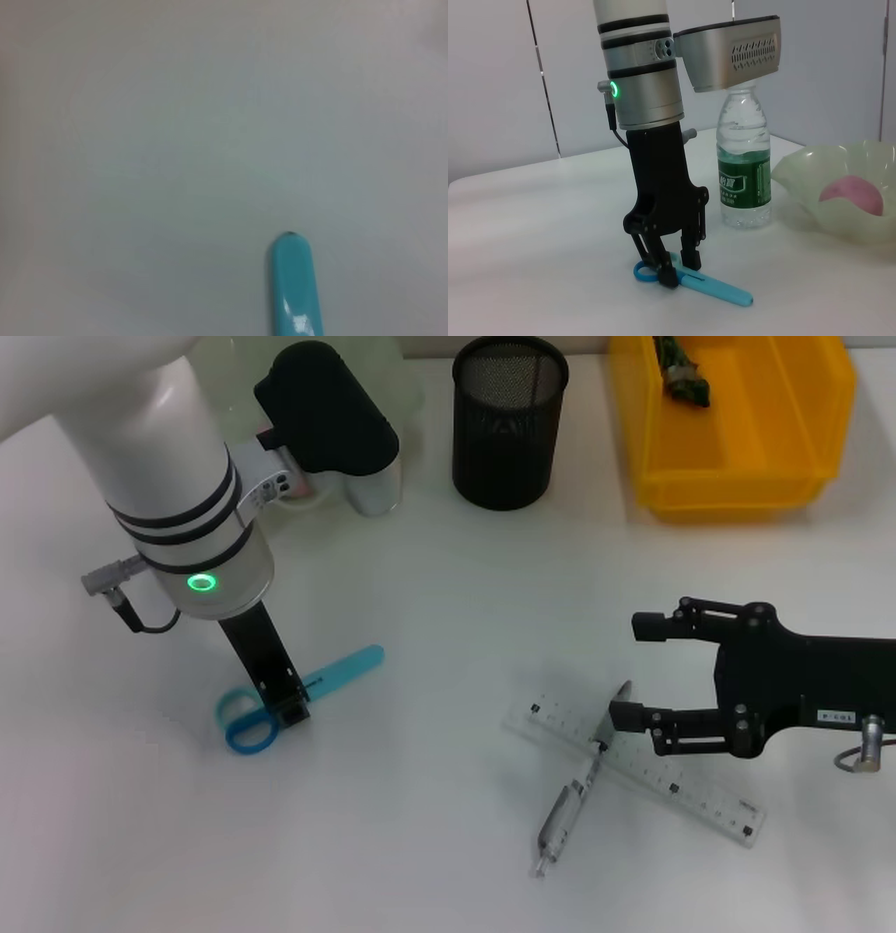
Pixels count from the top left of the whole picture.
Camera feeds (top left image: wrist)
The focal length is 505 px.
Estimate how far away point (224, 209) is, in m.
0.195
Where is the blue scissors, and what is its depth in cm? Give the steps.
Location: (292, 309)
Endpoints: (269, 318), (321, 315)
Apparent size = sqrt((321 - 269)**2 + (318 - 315)**2) = 52 px
Actual size ~ 1.9 cm
Distance from the camera = focal length * actual size / apparent size = 505 * 1.9 / 52 = 18.5 cm
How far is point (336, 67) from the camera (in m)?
0.201
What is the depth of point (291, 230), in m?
0.193
